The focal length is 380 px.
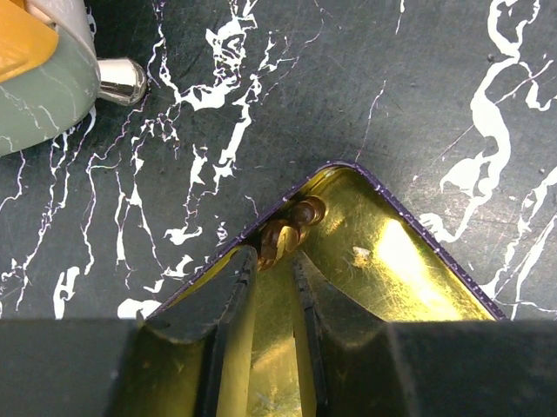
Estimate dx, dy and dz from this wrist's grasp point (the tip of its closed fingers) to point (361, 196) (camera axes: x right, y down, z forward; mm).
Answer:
(43, -25, 36)

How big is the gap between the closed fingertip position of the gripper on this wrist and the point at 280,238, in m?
0.02

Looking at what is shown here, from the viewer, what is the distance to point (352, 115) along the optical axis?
186 millimetres

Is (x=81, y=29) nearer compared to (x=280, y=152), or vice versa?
(x=81, y=29)

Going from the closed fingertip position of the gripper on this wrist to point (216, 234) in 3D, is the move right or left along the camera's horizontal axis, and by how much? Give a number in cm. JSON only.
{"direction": "left", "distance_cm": 3.1}

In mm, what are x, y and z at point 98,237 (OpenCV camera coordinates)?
(-108, 18, 225)

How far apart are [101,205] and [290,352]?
0.453ft

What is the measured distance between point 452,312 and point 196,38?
19.1cm

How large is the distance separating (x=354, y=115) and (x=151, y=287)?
0.15m

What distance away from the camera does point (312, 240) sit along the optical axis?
191mm

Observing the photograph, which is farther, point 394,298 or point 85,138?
point 85,138

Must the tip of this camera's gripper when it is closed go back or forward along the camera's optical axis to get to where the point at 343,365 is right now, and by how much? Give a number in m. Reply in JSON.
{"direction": "back", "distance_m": 0.104}

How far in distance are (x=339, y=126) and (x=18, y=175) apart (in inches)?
7.95

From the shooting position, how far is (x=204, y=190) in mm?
207

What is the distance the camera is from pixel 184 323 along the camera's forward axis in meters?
0.07

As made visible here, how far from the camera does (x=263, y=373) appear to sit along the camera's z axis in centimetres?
19.9

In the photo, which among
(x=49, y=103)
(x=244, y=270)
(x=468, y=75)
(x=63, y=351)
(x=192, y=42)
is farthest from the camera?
(x=192, y=42)

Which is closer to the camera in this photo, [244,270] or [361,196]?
[244,270]

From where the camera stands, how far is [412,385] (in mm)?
30

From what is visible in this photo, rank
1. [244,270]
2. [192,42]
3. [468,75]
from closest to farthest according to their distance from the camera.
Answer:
[244,270], [468,75], [192,42]

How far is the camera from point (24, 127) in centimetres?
17.0

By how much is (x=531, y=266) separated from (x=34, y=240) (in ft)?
0.91

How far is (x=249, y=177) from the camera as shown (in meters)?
0.20

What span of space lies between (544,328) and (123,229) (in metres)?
0.22

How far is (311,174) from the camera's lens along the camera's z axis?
0.630ft

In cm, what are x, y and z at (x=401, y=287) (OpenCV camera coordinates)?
(6.0, 3.8, 18.1)

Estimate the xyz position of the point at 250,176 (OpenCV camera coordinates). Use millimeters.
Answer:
(-15, -17, 200)
